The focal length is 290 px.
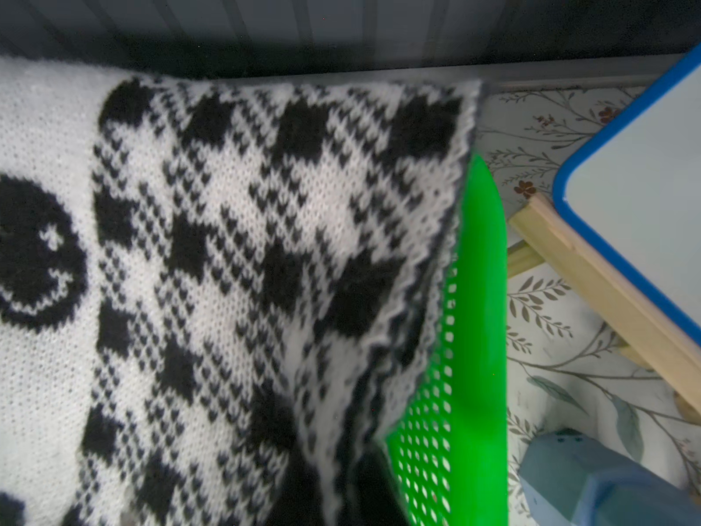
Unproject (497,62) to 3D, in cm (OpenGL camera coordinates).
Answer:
(12.4, 15.8, -25.2)

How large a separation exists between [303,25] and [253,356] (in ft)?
0.771

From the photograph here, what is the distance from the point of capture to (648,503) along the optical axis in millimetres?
130

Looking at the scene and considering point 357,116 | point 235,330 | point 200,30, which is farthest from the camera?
point 200,30

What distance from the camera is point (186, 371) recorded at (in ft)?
0.405

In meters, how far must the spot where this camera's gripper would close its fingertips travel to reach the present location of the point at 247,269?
0.061

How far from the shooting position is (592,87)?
0.269 metres

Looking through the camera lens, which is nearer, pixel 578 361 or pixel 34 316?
pixel 34 316

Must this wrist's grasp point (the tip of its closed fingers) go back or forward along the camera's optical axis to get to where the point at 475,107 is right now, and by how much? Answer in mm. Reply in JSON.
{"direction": "back", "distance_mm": 20}

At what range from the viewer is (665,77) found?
104 millimetres

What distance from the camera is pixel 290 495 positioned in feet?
0.199

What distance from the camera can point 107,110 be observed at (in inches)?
4.26

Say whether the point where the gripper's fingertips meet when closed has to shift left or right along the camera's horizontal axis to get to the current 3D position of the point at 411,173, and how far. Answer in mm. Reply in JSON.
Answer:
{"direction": "right", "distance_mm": 18}

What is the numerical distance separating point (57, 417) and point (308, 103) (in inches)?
6.96

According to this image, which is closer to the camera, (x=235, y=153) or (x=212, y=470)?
(x=235, y=153)

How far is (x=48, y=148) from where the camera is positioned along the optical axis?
0.366ft

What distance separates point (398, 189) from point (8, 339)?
0.601ft

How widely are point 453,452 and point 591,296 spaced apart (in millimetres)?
96

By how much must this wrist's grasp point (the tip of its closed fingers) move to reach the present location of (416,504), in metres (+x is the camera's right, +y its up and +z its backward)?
(0.034, -0.058, -0.047)

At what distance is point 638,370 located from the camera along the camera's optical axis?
210 millimetres

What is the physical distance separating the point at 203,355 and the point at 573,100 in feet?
1.106

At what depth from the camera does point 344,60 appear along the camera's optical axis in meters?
0.254

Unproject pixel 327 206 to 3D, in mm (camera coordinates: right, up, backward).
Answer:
(-7, 16, -89)

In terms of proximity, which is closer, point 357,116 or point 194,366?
point 357,116

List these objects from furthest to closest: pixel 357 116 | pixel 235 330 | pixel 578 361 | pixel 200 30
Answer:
1. pixel 200 30
2. pixel 578 361
3. pixel 235 330
4. pixel 357 116

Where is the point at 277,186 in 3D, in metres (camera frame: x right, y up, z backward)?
(-0.024, 0.023, -0.096)

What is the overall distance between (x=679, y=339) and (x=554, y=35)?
0.216 m
